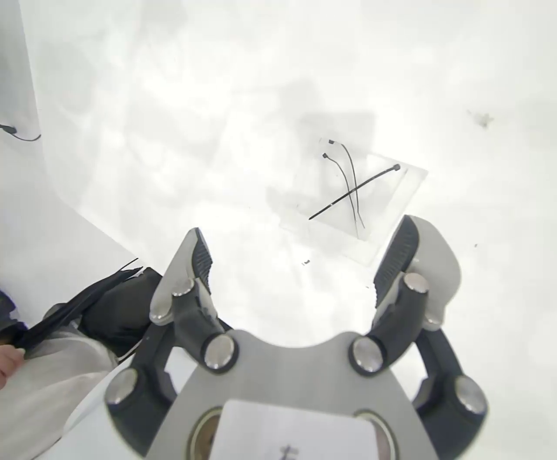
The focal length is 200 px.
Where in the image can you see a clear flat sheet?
(390, 226)

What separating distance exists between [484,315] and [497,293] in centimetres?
2.8

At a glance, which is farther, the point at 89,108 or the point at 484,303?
the point at 89,108

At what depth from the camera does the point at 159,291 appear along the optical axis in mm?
84

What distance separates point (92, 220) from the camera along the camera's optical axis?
34.9 cm

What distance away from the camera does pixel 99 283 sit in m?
0.70

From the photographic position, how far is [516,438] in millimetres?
234

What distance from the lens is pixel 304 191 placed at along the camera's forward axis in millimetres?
210

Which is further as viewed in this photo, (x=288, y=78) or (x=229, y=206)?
(x=229, y=206)

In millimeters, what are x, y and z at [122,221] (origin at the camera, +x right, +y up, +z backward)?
(-287, -11, -322)

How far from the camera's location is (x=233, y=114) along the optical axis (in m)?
0.20

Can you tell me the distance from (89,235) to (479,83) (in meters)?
2.46

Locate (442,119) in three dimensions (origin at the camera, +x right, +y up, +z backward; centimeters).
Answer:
(11.8, 7.7, -15.5)

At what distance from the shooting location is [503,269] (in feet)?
0.58

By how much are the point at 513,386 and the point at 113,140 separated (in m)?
0.58

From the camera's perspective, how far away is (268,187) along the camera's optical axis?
22.1 centimetres

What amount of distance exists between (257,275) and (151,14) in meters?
0.31

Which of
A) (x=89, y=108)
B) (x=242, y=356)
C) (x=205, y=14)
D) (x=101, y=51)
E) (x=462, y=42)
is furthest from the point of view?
(x=89, y=108)
